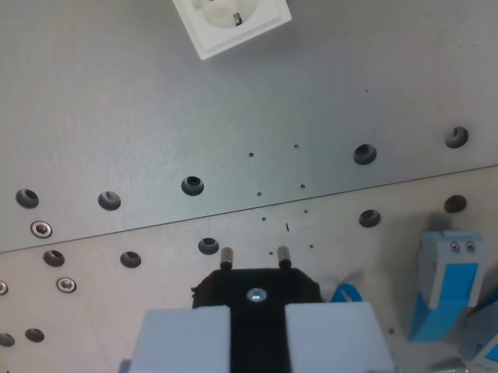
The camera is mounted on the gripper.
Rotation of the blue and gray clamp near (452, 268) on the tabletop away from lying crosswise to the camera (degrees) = 89°
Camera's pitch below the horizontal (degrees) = 63°
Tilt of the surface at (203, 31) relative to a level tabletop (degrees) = 4°
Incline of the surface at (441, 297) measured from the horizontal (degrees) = 4°
